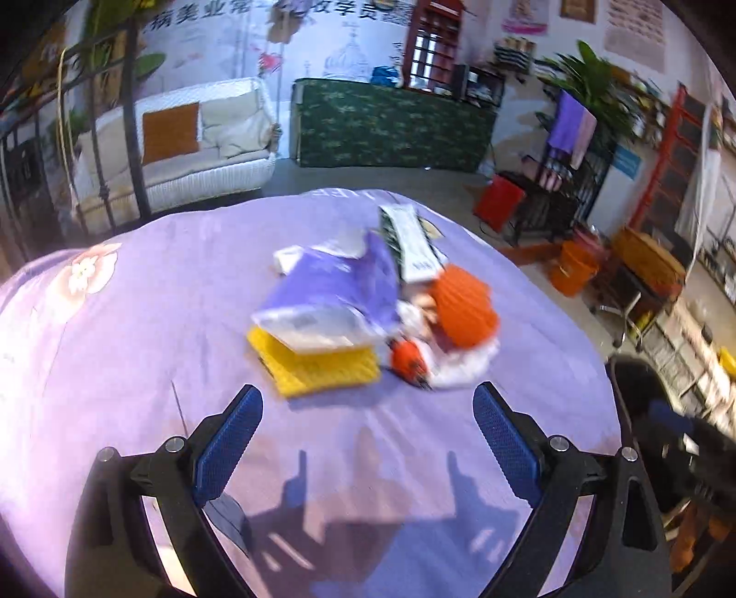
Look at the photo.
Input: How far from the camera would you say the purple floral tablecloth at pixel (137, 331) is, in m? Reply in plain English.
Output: The purple floral tablecloth at pixel (137, 331) lies at roughly 0.213 meters from the camera.
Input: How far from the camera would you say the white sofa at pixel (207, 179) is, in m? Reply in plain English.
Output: The white sofa at pixel (207, 179) lies at roughly 0.998 meters from the camera.
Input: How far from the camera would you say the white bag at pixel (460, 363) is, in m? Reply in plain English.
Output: The white bag at pixel (460, 363) lies at roughly 0.239 meters from the camera.
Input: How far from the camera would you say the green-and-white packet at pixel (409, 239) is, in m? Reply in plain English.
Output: The green-and-white packet at pixel (409, 239) lies at roughly 0.295 meters from the camera.
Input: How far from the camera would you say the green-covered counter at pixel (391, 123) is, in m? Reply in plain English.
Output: The green-covered counter at pixel (391, 123) lies at roughly 1.946 meters from the camera.
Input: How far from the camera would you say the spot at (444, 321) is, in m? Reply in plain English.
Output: The spot at (444, 321) lies at roughly 0.246 meters from the camera.
